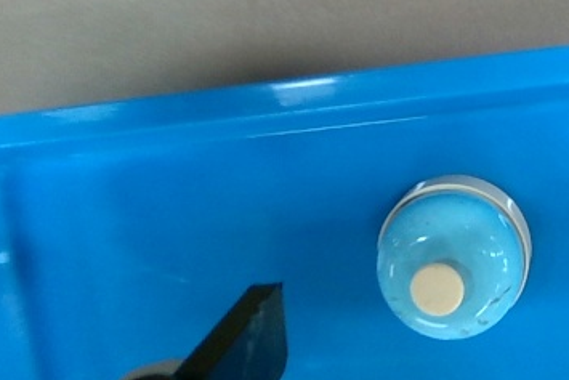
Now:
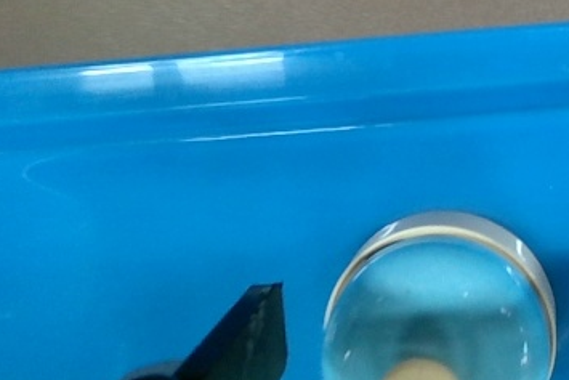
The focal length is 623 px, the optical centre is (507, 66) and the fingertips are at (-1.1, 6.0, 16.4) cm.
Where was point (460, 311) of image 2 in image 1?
[462, 236]
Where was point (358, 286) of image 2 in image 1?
[398, 222]
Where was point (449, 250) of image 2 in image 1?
[454, 199]
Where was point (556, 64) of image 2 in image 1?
[516, 79]
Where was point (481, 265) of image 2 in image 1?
[475, 207]
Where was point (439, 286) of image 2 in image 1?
[448, 220]
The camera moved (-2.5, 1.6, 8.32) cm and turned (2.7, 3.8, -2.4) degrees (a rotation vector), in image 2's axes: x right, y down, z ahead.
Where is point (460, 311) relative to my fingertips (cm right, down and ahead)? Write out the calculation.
Match in image 1: (462, 236)
Lens distortion: small
With the camera's turn undone = (462, 236) rotated by (-2.7, -3.8, 2.4) degrees = (411, 266)
Shift in x = 411 - 460 = -49 px
Pixels from centre = 411 - 507 = -96 px
Depth = (focal length * move right - pixels from centre * move ahead) / shift = (623 * (-2.5) - (-96) * 8.32) / (-49) = (-1557.5 - (-798.72)) / (-49) = -758.78 / (-49) = 15.5 cm
Right of the camera = (x - centre x) * depth / focal length = (460 - 507) * 15.5 / 623 = -1.2 cm
Down from the camera = (y - centre y) * depth / focal length = (311 - 66) * 15.5 / 623 = 6.1 cm
Offset = (right, down, depth) - fingertips = (-1.2, 6.1, 15.5) - (-1.1, 6.0, 16.4) = (-0.1, 0.1, -0.9) cm
Between the fingers? yes
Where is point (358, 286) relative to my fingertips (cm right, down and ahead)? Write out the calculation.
Match in image 1: (398, 222)
Lens distortion: small
With the camera's turn undone = (398, 222) rotated by (-2.7, -3.8, 2.4) degrees = (346, 250)
Shift in y = 250 - 286 = -36 px
Pixels from centre = 250 - 66 = 184 px
Depth = (focal length * move down - pixels from centre * move ahead) / shift = (623 * 1.6 - 184 * 8.32) / (-36) = (996.8 - 1530.88) / (-36) = -534.08 / (-36) = 14.8 cm
Right of the camera = (x - centre x) * depth / focal length = (358 - 507) * 14.8 / 623 = -3.5 cm
Down from the camera = (y - centre y) * depth / focal length = (286 - 66) * 14.8 / 623 = 5.2 cm
Offset = (right, down, depth) - fingertips = (-3.5, 5.2, 14.8) - (-1.1, 6.0, 16.4) = (-2.4, -0.8, -1.6) cm
Between the fingers? maybe
